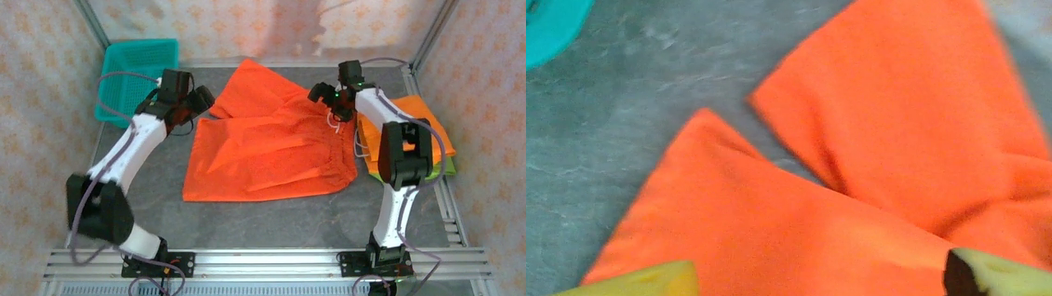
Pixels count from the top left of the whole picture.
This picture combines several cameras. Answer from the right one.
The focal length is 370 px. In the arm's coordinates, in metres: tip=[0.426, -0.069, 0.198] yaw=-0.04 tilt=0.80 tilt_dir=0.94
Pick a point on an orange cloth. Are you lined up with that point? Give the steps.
Orange cloth: at (894, 142)
Where the gripper would land if it went straight down: (694, 228)
Gap right in the picture ~ 0.163 m
Gap up in the picture ~ 0.067 m
Picture right, in the arm's axes = (cos(yaw), sin(yaw)) = (cos(-0.04), sin(-0.04)) = (0.999, -0.040)
Picture up, in the arm's axes = (-sin(yaw), cos(yaw)) = (0.040, 0.999)
Move = gap right * picture right + gap up * picture up = 0.163 * (0.999, -0.040) + 0.067 * (0.040, 0.999) = (0.166, 0.060) m
Goal = tip + move = (0.426, -0.069) + (0.166, 0.060) = (0.592, -0.009) m
Length of the move = sqrt(0.166**2 + 0.060**2) = 0.177 m
Lined up (within 0.02 m)? 0.177 >= 0.02, so no
